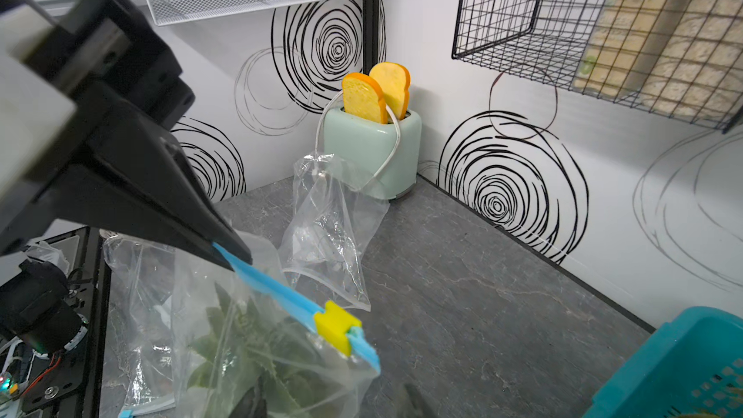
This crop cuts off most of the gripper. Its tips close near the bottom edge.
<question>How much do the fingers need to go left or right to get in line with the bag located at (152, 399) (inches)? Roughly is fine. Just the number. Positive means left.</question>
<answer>+9</answer>
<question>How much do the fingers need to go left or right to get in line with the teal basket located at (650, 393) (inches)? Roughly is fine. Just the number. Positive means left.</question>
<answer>-13</answer>
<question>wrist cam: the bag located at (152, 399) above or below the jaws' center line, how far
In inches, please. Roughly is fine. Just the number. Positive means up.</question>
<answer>-11</answer>
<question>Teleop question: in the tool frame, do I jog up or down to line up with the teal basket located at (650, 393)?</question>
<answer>down</answer>
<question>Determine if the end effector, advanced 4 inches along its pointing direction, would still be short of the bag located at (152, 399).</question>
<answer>Yes</answer>
